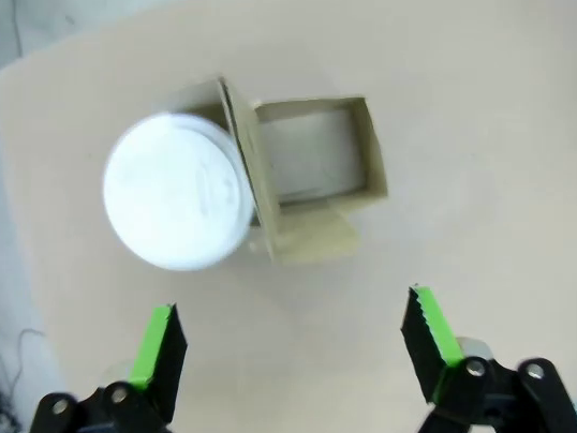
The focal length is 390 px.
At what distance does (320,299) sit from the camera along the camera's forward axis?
396 millimetres

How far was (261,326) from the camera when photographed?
400mm

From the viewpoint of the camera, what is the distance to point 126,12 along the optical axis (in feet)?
3.890

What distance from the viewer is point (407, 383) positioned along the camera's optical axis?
15.91 inches

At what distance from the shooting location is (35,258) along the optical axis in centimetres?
39.8

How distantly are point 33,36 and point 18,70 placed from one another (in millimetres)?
1197

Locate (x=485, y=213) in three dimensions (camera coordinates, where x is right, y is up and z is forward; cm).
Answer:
(21.2, 0.2, 38.4)

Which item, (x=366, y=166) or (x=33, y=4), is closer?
(x=366, y=166)

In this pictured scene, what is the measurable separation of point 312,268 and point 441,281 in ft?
0.460

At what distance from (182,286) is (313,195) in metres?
0.167

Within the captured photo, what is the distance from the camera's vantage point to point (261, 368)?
15.92 inches

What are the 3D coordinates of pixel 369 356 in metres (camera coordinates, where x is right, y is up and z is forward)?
(0.089, -0.153, 0.401)

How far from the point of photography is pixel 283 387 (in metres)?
0.406

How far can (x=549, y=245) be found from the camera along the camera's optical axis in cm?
38.6

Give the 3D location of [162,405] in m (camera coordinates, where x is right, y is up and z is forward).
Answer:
(-0.036, -0.055, 0.100)

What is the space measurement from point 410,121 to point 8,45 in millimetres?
1655

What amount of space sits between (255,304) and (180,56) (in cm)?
27.3

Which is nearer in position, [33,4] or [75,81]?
[75,81]

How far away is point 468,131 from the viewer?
0.376 m

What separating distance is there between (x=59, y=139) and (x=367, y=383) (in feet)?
1.459
